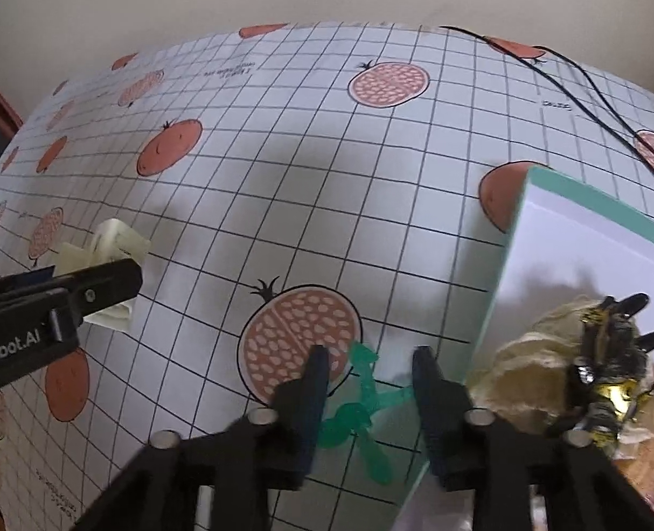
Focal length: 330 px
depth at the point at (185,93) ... 0.299 metres
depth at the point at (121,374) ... 0.183 metres
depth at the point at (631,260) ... 0.142 metres
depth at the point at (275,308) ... 0.181 metres
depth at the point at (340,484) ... 0.136 metres
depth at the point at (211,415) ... 0.162 metres
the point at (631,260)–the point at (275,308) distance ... 0.223 metres
